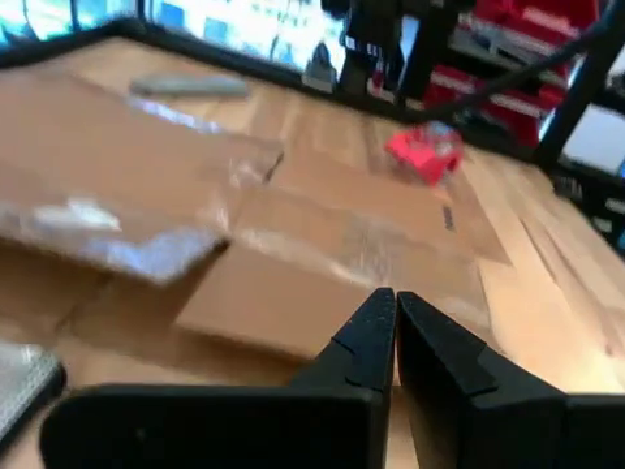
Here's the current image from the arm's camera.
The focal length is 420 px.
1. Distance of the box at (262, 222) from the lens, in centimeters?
around 33.3cm
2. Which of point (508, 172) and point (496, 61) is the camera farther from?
point (496, 61)
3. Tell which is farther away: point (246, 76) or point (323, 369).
point (246, 76)
